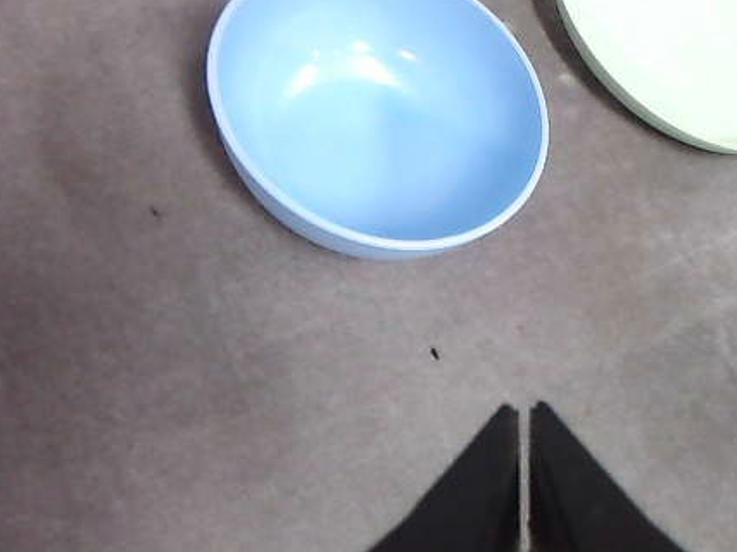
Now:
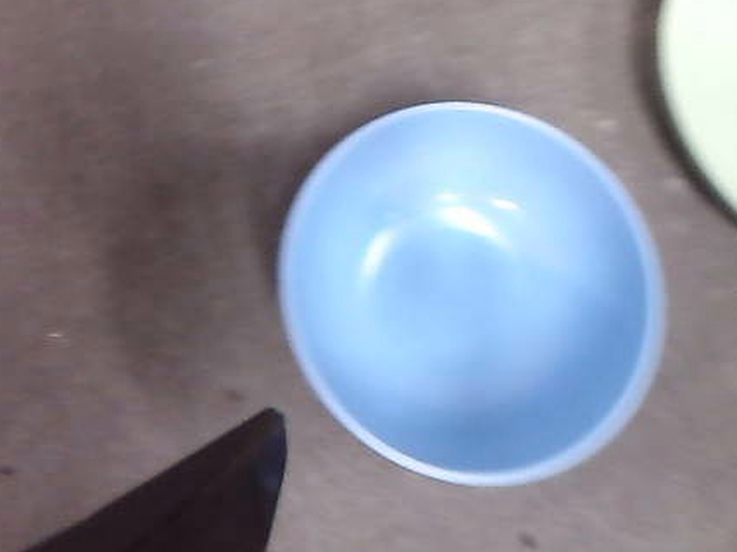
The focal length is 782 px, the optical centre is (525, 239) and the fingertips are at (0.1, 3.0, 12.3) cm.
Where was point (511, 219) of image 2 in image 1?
[413, 71]
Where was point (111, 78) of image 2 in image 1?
out of view
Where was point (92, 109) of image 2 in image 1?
out of view
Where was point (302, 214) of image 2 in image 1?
[226, 21]
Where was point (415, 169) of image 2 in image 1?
[326, 11]
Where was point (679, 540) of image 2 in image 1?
[573, 361]
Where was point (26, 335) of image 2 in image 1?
out of view
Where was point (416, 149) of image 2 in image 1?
out of view
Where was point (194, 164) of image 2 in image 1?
[125, 20]
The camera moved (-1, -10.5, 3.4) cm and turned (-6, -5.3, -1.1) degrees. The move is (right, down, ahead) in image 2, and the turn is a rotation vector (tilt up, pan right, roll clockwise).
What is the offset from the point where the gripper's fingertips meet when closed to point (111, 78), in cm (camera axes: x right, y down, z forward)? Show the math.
Match in image 1: out of view, so can't triangulate
Depth ≈ 30.9 cm
Right of the camera ≈ -16.2 cm
Down from the camera ≈ -6.3 cm
Offset = (right, down, depth) − fingertips = (-16.2, -6.3, 30.9) − (0.1, 3.0, 12.3) = (-16.3, -9.3, 18.6) cm
Between the fingers? no
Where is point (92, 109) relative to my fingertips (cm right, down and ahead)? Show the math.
Match in image 1: out of view, so can't triangulate
Depth ≈ 30.3 cm
Right of the camera ≈ -16.6 cm
Down from the camera ≈ -5.0 cm
Offset = (right, down, depth) − fingertips = (-16.6, -5.0, 30.3) − (0.1, 3.0, 12.3) = (-16.7, -8.0, 18.0) cm
Between the fingers? no
